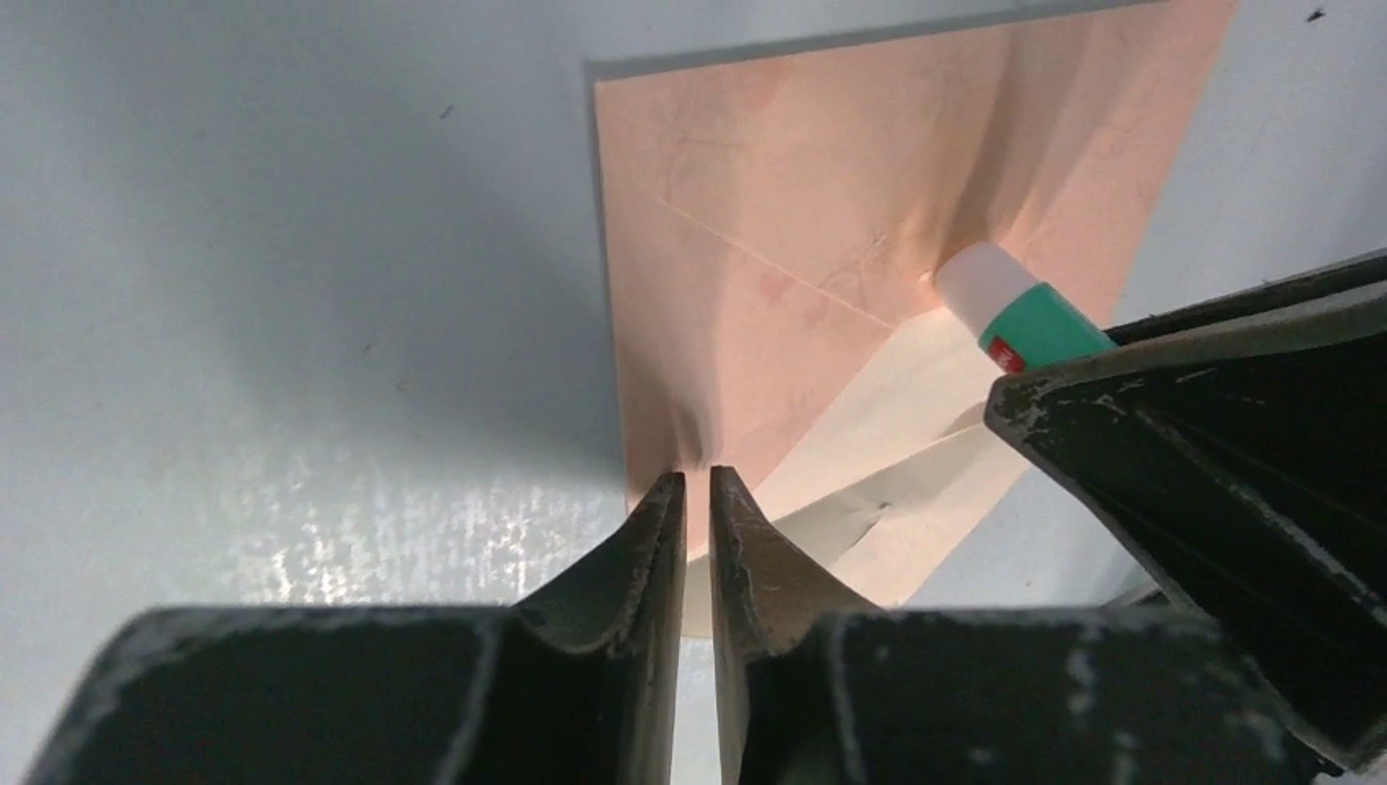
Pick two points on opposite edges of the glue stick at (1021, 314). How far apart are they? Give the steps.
Physical span: about 1.9 cm
Opposite edges: (986, 353), (1049, 283)
Span in the image = sqrt((1049 - 986)^2 + (353 - 283)^2) = 94 px
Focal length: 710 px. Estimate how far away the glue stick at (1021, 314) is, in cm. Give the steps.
Depth = focal length * physical span / span in the image = 710 * 1.9 / 94 = 14.4 cm
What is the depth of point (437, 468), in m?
0.12
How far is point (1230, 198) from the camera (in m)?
0.22
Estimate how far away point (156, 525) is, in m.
0.10
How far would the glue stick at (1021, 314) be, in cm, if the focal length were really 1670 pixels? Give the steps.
Depth = focal length * physical span / span in the image = 1670 * 1.9 / 94 = 33.8 cm
